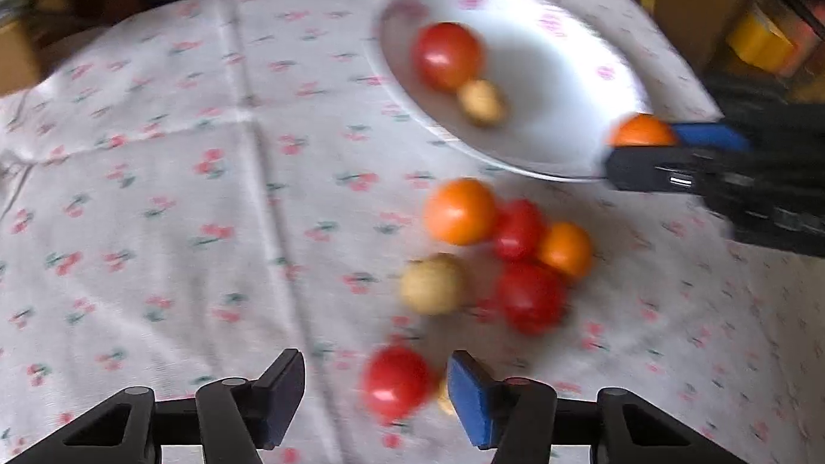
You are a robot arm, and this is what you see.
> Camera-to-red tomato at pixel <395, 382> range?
0.167 meters
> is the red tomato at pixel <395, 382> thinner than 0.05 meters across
yep
